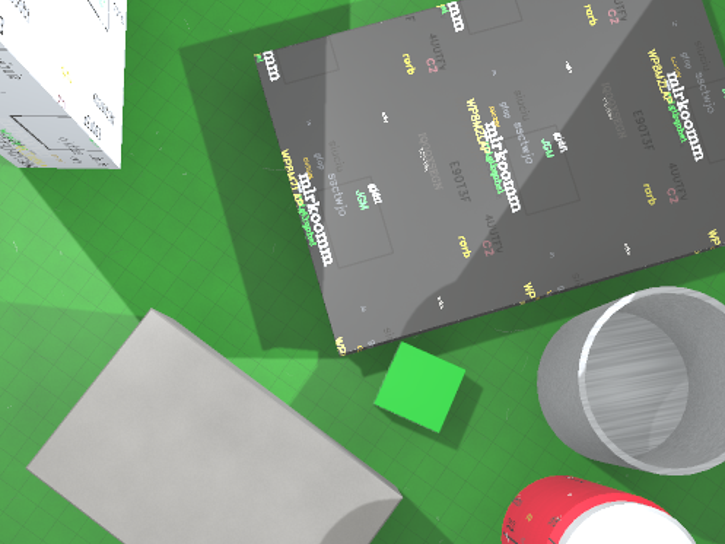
The block at (x=419, y=387) is at a depth of 463 mm.
In this photo, of point (x=660, y=489) and the box at (x=216, y=483), the one closer to the camera is the box at (x=216, y=483).
Weighing point (x=126, y=117) against point (x=35, y=473) for camera distance, the nearer is point (x=35, y=473).
The range from the camera to the book at (x=512, y=148) is 477 mm.
